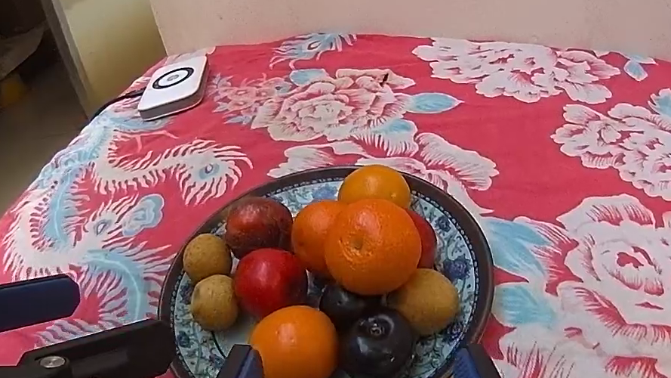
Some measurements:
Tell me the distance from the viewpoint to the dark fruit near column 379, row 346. 0.155 m.
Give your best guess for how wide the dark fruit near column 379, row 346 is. 0.027 m.
